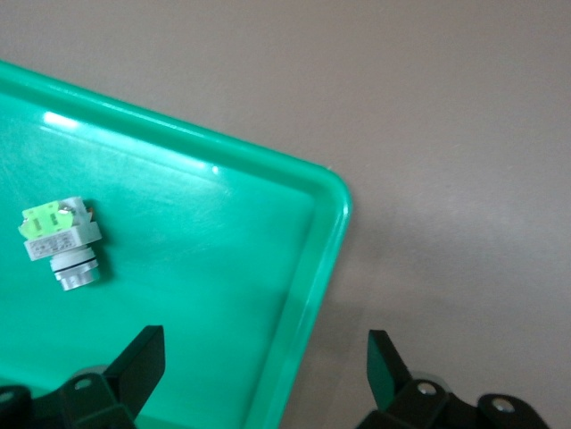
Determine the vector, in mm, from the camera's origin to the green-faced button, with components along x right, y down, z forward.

[-154, 17, 232]

